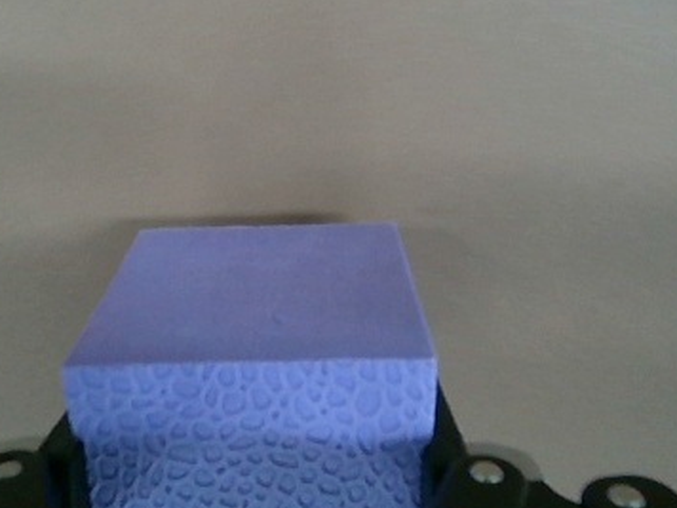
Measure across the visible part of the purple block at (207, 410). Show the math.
Physical span ≈ 6.1 cm
Endpoints: (69, 410), (432, 410)
Span in pixels = 432 − 69 = 363 px
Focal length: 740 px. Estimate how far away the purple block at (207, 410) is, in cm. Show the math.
Distance = focal length × physical span ÷ span in pixels = 740 × 6.1 ÷ 363 = 12.4 cm
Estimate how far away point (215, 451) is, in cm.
12.4
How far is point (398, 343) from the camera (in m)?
0.127
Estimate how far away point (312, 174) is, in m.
0.190
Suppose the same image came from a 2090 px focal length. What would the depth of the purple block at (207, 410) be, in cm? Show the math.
Distance = focal length × physical span ÷ span in pixels = 2090 × 6.1 ÷ 363 = 35.1 cm
